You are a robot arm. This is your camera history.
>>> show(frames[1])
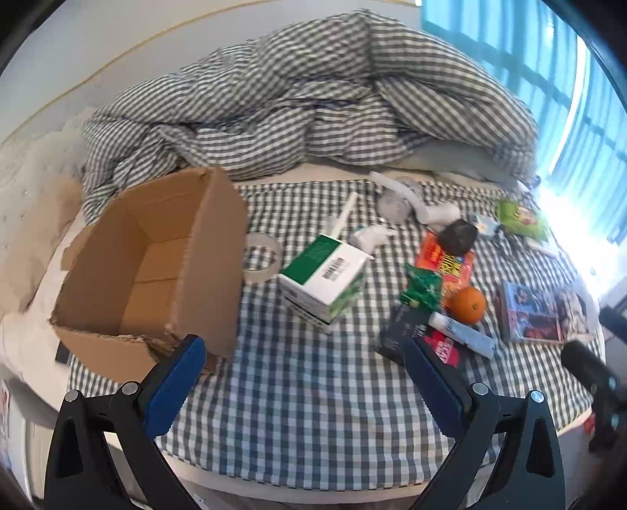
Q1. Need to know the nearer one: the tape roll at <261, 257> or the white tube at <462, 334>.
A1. white tube

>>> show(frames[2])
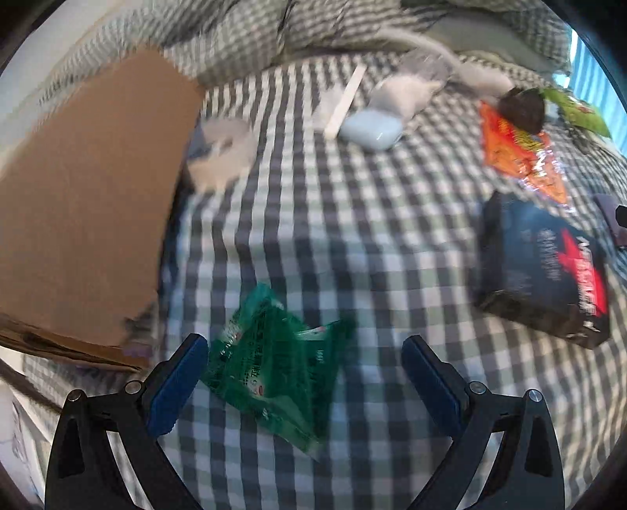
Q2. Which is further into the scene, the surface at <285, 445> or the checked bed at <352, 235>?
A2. checked bed at <352, 235>

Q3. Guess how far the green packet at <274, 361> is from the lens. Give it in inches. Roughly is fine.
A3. 4

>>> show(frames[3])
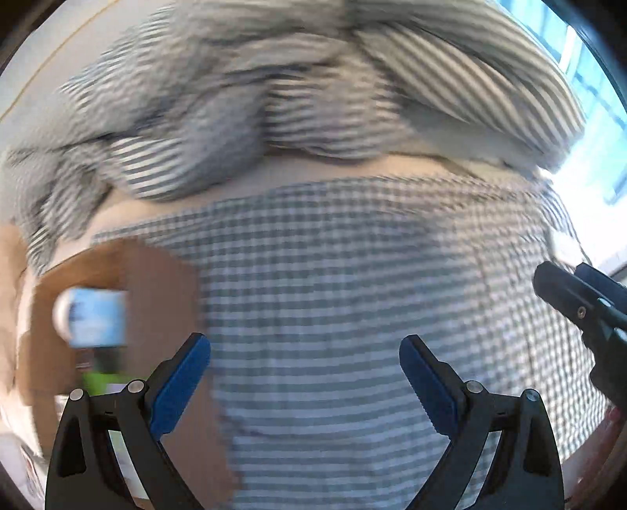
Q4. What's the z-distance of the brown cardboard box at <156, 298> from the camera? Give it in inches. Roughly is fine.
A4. 8

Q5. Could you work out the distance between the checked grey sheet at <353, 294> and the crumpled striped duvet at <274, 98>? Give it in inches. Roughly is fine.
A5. 11

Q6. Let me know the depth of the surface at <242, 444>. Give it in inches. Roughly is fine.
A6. 8

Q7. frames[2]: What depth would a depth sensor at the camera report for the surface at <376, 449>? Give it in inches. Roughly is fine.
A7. 3

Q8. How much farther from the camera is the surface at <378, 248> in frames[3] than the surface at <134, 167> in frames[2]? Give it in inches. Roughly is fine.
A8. 7

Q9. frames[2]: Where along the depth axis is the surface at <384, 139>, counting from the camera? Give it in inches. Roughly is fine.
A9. 6

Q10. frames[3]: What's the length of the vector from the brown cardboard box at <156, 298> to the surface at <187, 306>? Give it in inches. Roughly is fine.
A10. 2

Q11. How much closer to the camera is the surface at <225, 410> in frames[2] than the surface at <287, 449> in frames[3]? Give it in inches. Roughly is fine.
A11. 4

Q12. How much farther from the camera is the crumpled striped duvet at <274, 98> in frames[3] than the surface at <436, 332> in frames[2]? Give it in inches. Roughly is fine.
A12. 6

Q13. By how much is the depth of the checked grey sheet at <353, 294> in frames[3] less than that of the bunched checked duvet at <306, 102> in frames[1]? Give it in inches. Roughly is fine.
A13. 6

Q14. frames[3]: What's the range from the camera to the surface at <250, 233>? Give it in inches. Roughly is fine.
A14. 12

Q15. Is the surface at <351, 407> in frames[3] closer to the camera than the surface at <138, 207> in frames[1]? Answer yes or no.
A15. Yes.

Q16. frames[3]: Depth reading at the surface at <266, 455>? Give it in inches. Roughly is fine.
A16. 8

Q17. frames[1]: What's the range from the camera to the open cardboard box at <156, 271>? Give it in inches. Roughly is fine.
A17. 16

